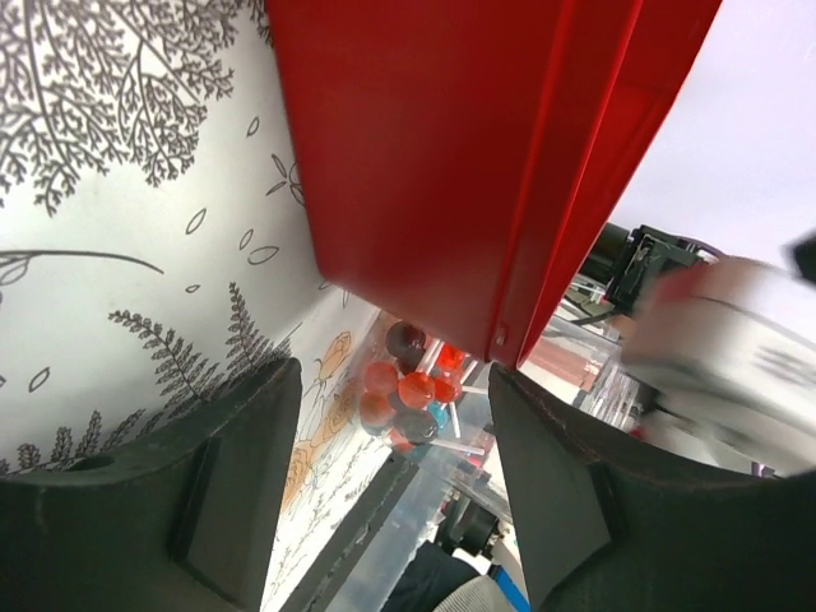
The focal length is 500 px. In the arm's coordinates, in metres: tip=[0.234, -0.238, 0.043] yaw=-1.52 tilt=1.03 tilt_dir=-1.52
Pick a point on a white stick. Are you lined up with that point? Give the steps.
White stick: at (451, 407)
Spot straight below the gripper: (318, 332)
Offset right in the image ≈ 0.028 m
Offset up in the image ≈ -0.057 m
Image right, in the arm's axes = (cos(yaw), sin(yaw)) = (cos(-1.52), sin(-1.52)) = (0.051, -0.999)
Image up, in the arm's axes = (-sin(yaw), cos(yaw)) = (0.999, 0.051)
Move = offset right · image right + offset up · image up = 0.028 · (0.051, -0.999) + (-0.057) · (0.999, 0.051) = (-0.056, -0.031) m
Target = tip + move = (0.234, -0.238) + (-0.056, -0.031) = (0.178, -0.269) m
Length of the move = √((-0.056)² + (-0.031)²) = 0.064 m
Lined up (within 0.02 m)? 0.064 ≥ 0.02, so no
